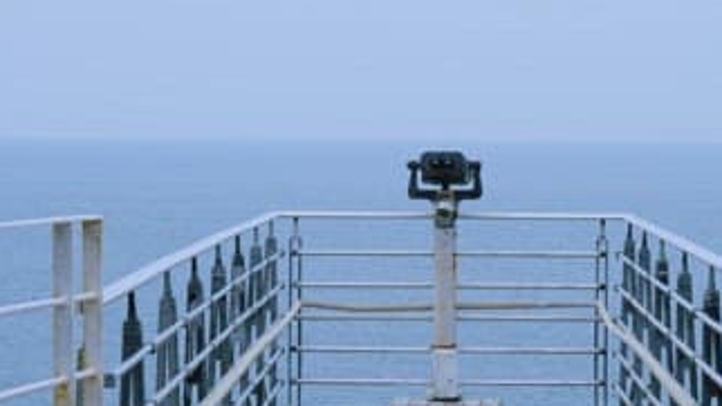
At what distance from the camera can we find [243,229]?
813 cm

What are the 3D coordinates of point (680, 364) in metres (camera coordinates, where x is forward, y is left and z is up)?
(7.38, -1.10, -0.55)

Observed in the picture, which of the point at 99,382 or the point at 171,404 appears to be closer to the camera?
the point at 99,382

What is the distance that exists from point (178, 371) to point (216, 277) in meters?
1.65

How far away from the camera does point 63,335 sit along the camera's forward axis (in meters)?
4.68

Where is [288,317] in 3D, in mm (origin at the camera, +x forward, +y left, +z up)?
(9068, 305, -479)

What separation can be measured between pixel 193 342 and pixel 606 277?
3130mm

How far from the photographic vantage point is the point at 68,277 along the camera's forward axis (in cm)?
475

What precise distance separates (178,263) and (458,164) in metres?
3.20

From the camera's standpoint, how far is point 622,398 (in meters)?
9.37

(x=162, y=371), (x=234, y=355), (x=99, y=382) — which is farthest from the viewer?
(x=234, y=355)

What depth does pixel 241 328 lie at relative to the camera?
8.07m

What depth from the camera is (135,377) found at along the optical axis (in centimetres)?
544

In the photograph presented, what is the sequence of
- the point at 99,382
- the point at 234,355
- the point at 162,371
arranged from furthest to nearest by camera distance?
1. the point at 234,355
2. the point at 162,371
3. the point at 99,382

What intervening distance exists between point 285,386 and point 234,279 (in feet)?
7.51

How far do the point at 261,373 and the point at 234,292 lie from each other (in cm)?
91

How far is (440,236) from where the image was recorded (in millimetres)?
9165

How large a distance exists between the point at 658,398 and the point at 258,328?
2079 mm

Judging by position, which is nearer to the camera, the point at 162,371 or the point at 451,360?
the point at 162,371

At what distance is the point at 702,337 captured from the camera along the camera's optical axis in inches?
260

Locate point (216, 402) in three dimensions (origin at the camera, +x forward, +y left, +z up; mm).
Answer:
(6171, 411, -568)

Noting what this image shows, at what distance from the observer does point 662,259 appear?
804cm

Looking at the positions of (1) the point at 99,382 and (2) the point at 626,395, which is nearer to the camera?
(1) the point at 99,382
